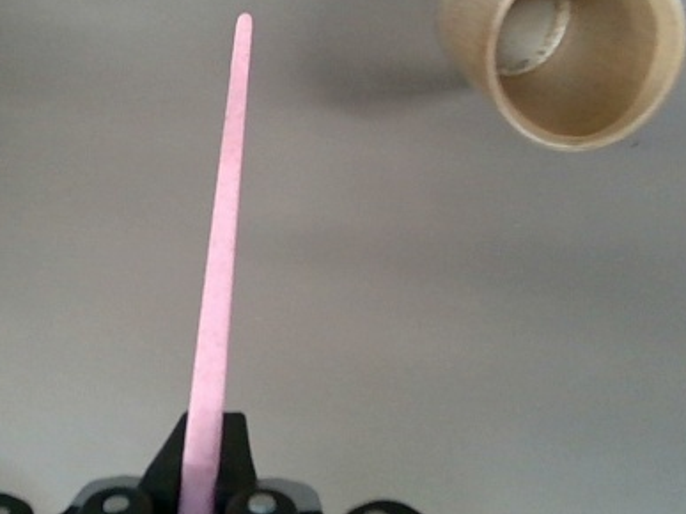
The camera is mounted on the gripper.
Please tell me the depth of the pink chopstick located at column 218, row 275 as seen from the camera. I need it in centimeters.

Approx. 16.2 cm

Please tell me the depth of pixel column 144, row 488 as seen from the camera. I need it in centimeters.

Approx. 12.3 cm

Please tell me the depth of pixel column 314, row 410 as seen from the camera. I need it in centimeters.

Approx. 52.8 cm

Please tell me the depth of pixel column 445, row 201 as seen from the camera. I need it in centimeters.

Approx. 45.6 cm

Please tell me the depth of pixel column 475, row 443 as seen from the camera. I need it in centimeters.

Approx. 54.7 cm

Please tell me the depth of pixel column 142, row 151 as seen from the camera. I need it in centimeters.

Approx. 43.0 cm

